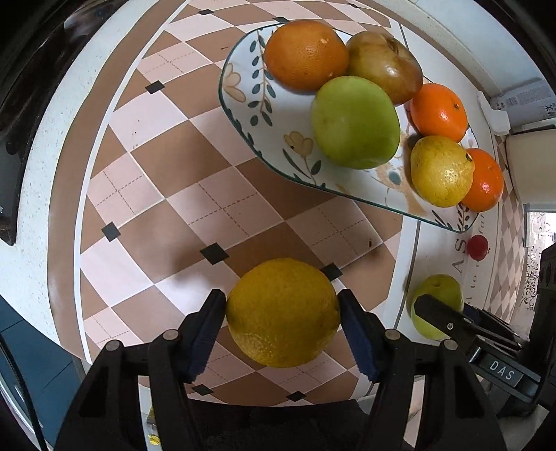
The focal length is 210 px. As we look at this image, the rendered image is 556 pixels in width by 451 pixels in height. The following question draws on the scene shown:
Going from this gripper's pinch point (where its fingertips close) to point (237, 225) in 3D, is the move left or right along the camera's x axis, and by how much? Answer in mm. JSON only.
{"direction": "left", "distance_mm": 28}

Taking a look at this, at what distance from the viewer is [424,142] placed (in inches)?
4.84

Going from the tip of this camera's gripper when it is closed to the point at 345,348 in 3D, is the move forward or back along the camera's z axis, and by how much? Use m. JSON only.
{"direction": "forward", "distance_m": 0.029}

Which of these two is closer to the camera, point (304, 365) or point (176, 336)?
point (176, 336)

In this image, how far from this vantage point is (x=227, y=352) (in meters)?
0.141

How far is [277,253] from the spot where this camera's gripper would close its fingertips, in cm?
2.7

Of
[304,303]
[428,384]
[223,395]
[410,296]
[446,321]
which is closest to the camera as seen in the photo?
[428,384]

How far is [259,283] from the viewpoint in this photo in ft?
0.307

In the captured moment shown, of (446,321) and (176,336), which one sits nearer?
(176,336)

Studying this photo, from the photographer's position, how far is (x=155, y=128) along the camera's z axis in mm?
123

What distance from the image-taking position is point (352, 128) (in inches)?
3.76

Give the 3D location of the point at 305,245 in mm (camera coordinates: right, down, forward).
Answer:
(18, 7, 148)

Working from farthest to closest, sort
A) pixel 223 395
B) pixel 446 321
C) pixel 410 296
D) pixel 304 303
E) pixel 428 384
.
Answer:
pixel 410 296, pixel 223 395, pixel 446 321, pixel 304 303, pixel 428 384

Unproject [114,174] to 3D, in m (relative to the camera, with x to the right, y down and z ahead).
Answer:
(-0.124, -0.046, 0.119)

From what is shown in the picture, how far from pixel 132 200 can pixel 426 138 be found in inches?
8.80

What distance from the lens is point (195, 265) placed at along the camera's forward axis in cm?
13.4

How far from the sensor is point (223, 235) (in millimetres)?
137

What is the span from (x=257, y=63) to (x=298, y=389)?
0.877 ft

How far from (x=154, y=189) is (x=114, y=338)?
129mm

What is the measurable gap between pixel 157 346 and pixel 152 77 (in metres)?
0.193

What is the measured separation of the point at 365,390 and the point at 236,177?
0.239 m

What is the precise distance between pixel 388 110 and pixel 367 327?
0.364ft

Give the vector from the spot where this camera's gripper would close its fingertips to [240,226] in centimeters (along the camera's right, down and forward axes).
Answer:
(-2.6, -4.1, 0.8)

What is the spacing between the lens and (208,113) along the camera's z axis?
5.12 inches

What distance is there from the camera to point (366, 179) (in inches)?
5.50

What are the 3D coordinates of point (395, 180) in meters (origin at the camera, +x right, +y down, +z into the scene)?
(0.093, -0.045, 0.149)

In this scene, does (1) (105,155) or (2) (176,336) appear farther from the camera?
(1) (105,155)
